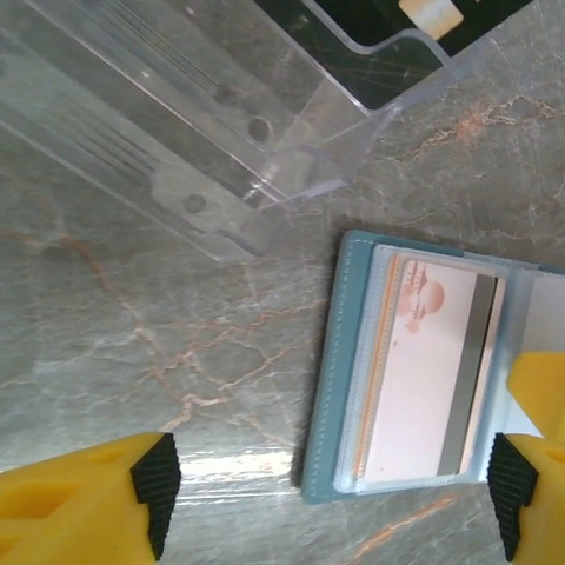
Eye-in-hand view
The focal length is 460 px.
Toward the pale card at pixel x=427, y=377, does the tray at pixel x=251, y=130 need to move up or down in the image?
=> down
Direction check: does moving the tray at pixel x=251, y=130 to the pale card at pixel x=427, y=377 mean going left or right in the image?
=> right
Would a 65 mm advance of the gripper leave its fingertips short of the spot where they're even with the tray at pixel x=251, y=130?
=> yep
